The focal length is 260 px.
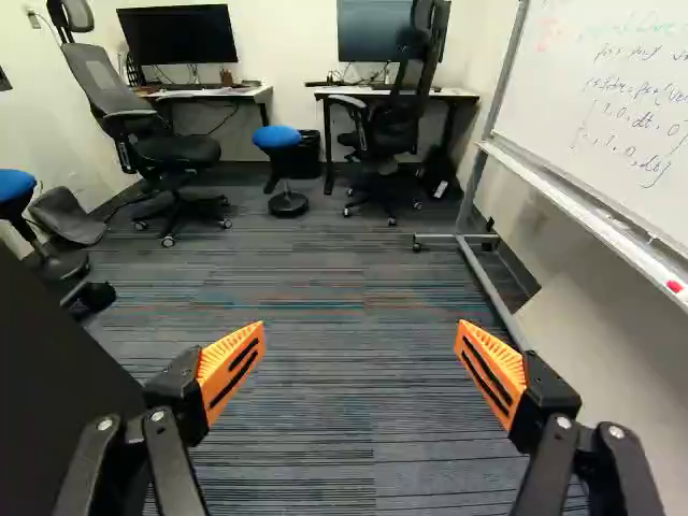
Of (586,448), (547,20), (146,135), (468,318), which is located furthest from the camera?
(146,135)

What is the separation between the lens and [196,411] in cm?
11.5

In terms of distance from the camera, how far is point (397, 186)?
2.47 m

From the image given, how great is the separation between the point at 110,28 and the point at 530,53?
2.86m

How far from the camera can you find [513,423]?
0.384 ft

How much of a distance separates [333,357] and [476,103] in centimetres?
215.0

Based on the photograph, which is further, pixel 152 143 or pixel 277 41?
pixel 277 41

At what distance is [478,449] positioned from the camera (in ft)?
2.78

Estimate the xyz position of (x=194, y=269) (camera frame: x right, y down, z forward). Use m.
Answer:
(-0.943, 0.002, 1.516)

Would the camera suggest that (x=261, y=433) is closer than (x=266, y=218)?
Yes

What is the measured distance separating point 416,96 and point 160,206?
2101 mm

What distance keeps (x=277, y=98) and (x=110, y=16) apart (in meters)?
1.30

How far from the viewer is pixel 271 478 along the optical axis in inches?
30.87

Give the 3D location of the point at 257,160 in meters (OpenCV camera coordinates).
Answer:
(-1.017, -1.151, 2.720)

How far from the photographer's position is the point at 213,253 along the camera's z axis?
64.47 inches

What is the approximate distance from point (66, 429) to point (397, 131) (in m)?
1.91

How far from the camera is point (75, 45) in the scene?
4.056 feet

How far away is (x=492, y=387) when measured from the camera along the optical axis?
136mm

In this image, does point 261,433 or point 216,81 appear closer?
point 261,433

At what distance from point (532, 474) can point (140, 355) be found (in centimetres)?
142.9

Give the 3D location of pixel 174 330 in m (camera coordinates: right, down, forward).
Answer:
(-0.833, 0.288, 1.191)

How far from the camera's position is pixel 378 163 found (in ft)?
6.16

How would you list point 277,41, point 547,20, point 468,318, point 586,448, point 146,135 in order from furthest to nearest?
point 277,41, point 146,135, point 468,318, point 547,20, point 586,448
